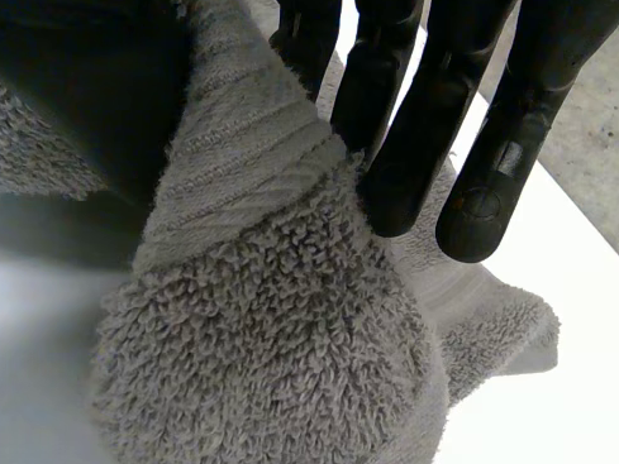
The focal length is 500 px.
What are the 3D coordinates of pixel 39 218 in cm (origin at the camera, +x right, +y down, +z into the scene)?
(-8.6, -0.4, 16.0)

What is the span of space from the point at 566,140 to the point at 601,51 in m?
0.104

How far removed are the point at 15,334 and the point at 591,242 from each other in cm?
56.2

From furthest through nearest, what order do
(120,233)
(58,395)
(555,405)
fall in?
(555,405)
(120,233)
(58,395)

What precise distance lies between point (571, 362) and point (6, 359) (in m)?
0.319

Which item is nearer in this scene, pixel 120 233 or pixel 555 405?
pixel 120 233

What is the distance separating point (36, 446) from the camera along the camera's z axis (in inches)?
4.87

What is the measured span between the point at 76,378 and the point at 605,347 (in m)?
0.375

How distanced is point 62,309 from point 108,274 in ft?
0.060

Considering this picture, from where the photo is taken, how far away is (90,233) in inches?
6.52

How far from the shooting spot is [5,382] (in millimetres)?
128

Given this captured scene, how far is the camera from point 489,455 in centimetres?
21.7

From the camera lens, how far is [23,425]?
125mm

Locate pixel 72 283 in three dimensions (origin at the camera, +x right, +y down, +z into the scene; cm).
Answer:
(-7.3, 1.6, 15.3)

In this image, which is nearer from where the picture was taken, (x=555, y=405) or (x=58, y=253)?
(x=58, y=253)

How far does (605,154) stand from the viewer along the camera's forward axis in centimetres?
57.4

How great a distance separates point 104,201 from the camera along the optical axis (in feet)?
0.575

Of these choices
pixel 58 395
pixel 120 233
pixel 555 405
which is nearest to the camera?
pixel 58 395

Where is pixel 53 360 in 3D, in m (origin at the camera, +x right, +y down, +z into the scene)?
(-0.071, 0.036, 0.138)

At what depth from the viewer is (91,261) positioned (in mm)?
160

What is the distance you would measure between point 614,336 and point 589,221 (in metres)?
0.236

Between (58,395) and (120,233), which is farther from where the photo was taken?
(120,233)

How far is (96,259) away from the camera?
16.2 centimetres
